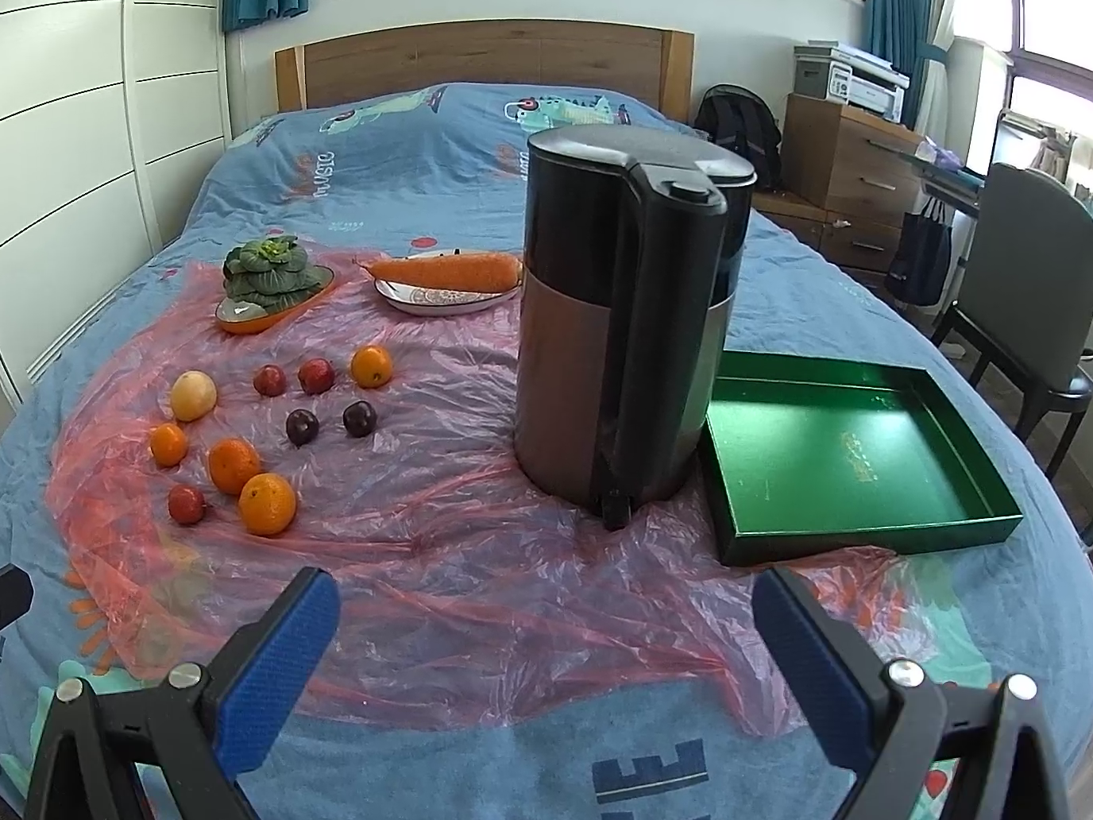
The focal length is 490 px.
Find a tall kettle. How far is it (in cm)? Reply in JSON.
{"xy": [650, 361], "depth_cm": 19.7}
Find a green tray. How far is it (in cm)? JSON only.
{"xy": [819, 454], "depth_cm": 37.5}
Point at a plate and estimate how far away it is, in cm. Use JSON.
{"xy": [412, 300], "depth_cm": 54.0}
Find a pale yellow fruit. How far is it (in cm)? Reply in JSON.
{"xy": [192, 397], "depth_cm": 39.0}
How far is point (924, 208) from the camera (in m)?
1.242
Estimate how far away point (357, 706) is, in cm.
21.9
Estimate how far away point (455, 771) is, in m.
0.200
